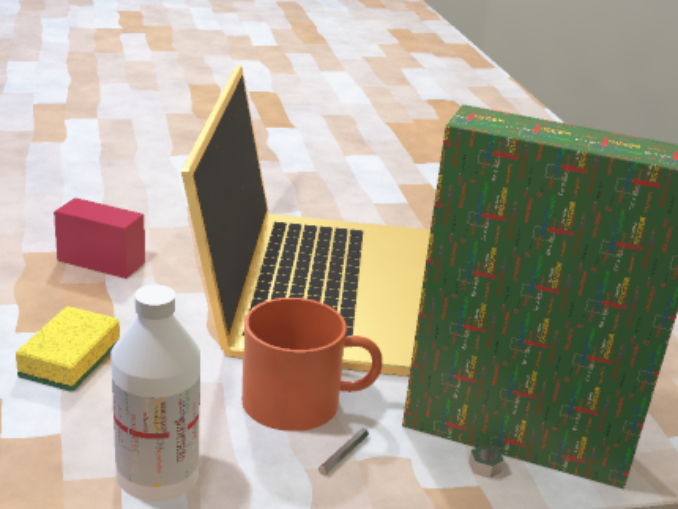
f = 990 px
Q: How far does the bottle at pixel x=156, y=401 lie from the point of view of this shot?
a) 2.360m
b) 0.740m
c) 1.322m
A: b) 0.740m
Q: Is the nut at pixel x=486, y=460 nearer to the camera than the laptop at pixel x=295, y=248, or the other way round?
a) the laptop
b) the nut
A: b) the nut
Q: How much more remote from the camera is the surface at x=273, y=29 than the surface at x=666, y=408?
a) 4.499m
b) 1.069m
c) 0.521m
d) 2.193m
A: b) 1.069m
